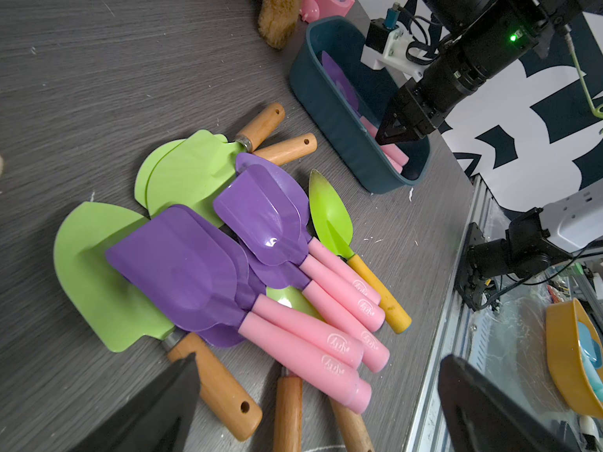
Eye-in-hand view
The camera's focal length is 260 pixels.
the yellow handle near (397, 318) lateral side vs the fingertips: right
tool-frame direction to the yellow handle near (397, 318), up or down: down
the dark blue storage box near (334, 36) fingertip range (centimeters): 44.8
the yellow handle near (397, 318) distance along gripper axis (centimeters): 16.2
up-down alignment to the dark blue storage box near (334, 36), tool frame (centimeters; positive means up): 14.9
